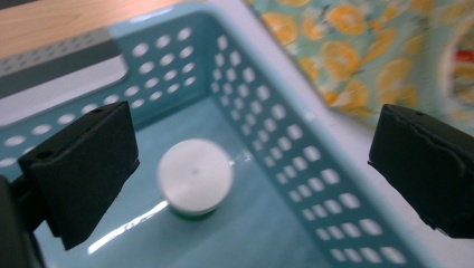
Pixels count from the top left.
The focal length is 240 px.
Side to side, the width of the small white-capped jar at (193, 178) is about 4 centimeters.
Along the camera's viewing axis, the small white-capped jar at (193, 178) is 13 centimeters out.
